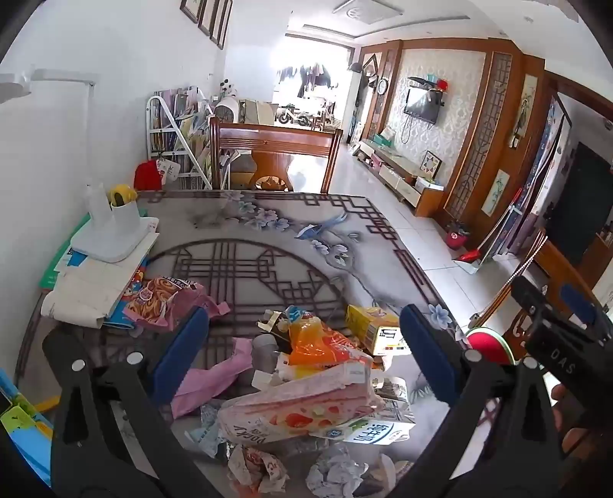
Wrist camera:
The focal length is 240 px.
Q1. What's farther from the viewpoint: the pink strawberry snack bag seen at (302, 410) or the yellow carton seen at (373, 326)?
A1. yellow carton

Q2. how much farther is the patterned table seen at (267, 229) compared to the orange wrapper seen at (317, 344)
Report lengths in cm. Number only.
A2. 32.0

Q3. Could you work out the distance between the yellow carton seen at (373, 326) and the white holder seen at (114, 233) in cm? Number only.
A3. 50.5

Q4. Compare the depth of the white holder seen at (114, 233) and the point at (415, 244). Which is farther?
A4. point at (415, 244)

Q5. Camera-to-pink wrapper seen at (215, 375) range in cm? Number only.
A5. 22.6

